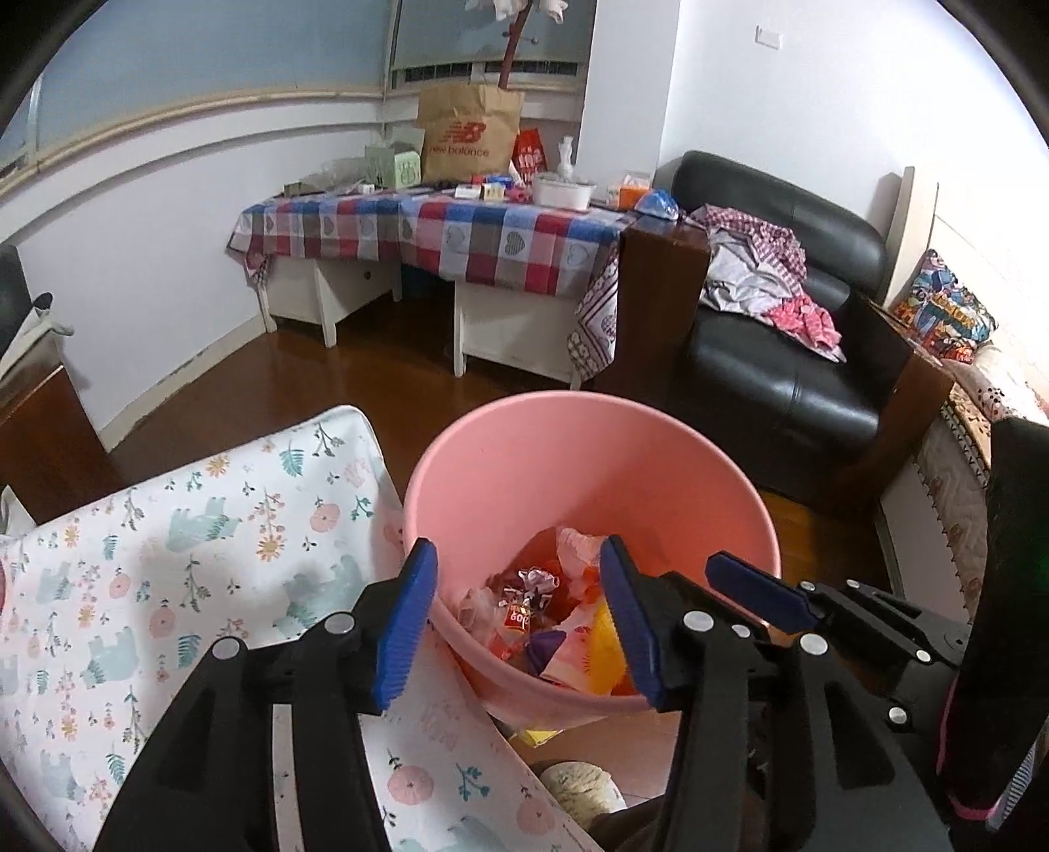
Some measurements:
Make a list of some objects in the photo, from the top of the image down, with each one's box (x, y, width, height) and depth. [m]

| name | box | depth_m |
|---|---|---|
| brown paper bag | [416, 83, 108, 100] | 0.981 |
| green box | [365, 127, 59, 63] | 1.007 |
| red snack bag | [512, 128, 35, 57] | 1.253 |
| black leather sofa | [668, 151, 243, 355] | 0.765 |
| white plastic container | [532, 172, 63, 40] | 0.907 |
| blue plastic bag | [634, 189, 47, 33] | 0.918 |
| crumpled clothing | [686, 204, 160, 158] | 0.901 |
| red snack bag | [502, 602, 29, 32] | 0.276 |

